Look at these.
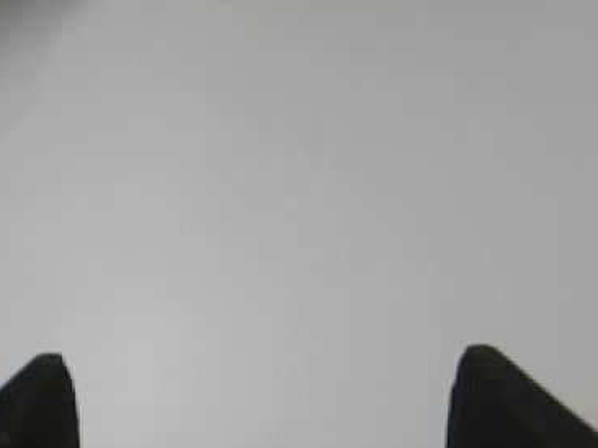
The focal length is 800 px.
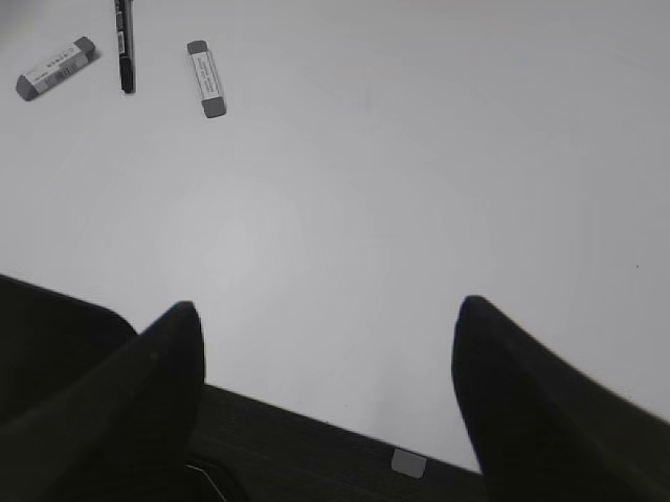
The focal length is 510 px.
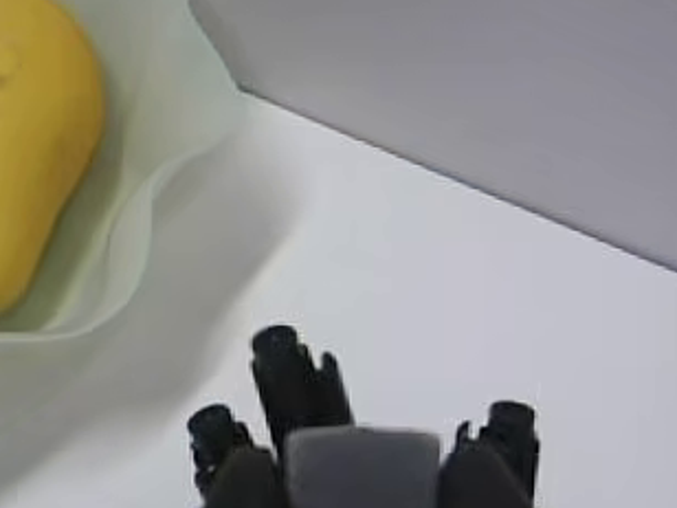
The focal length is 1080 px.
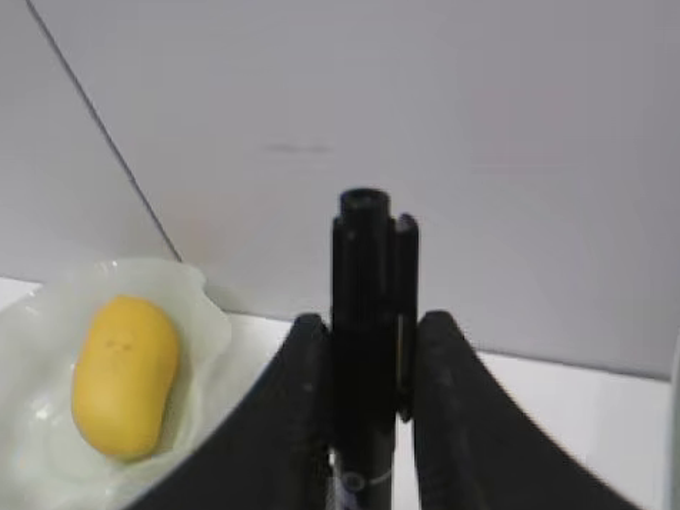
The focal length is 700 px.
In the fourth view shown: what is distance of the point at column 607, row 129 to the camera Maybe 0.314 m.
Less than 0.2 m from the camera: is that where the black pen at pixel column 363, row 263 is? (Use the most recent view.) yes
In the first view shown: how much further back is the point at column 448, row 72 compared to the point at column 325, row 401 Looks like 0.098 m.
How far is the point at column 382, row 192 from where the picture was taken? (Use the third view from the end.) Approximately 0.359 m.
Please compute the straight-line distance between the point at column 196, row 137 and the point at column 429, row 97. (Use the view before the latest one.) They're about 0.076 m apart.
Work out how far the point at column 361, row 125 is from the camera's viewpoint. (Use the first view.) Approximately 0.426 m.
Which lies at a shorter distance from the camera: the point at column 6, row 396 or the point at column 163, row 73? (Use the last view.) The point at column 163, row 73, I think.
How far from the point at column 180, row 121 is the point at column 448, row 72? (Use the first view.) Roughly 0.149 m.
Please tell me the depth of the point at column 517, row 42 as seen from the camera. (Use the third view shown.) 0.308 m, roughly.
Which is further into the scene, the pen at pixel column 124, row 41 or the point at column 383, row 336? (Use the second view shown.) Looks like the pen at pixel column 124, row 41.
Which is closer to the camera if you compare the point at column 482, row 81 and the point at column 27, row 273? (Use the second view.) The point at column 27, row 273 sits closer.
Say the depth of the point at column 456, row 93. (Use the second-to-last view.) Approximately 0.337 m.
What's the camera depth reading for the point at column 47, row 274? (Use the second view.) Roughly 0.326 m.
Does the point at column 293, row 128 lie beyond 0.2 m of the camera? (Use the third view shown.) yes
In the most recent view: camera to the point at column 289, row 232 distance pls Roughly 0.459 m from the viewpoint.
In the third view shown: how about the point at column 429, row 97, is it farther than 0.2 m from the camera yes
